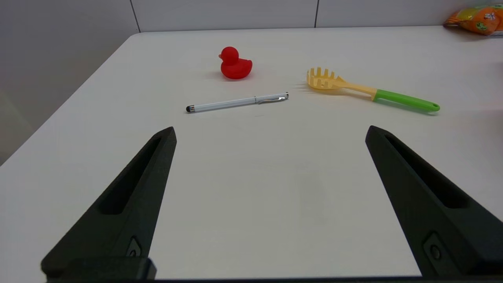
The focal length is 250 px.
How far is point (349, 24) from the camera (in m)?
0.58
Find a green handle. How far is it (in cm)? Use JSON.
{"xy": [402, 100], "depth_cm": 32.7}
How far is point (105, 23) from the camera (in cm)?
56.0
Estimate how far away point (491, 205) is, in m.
0.22
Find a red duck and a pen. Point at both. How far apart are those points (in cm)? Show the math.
Red duck: at (234, 63), depth ≈ 39.1 cm
Pen: at (237, 103), depth ≈ 34.2 cm
Gap in the image plane ≈ 6.9 cm
Depth gap = 39.1 − 34.2 = 4.9 cm
Straight-line distance = √(gap in the image plane² + depth gap²) = √(6.9² + 4.9²) = 8.5 cm
